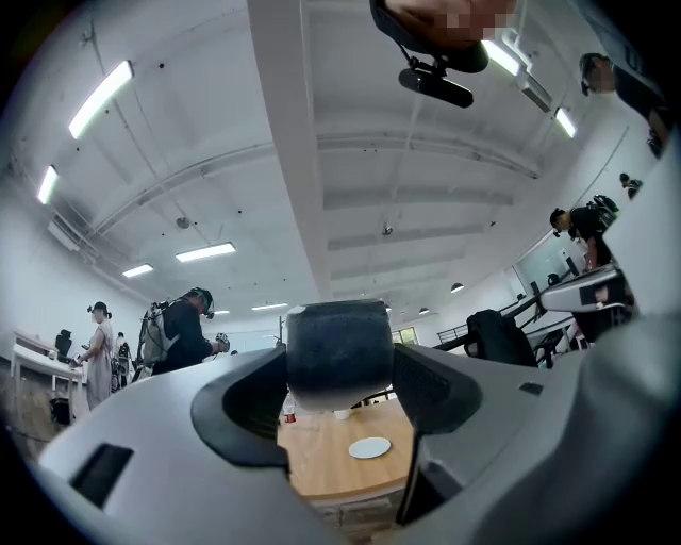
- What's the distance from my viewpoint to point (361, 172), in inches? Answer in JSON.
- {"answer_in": 96.3}
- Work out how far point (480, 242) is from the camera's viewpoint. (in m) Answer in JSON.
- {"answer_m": 5.033}
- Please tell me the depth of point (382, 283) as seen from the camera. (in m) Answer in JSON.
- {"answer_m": 6.566}
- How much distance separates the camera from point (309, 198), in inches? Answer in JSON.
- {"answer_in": 43.2}
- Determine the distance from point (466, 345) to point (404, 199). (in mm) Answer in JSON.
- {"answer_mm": 2828}
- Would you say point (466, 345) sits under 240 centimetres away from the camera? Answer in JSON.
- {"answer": true}
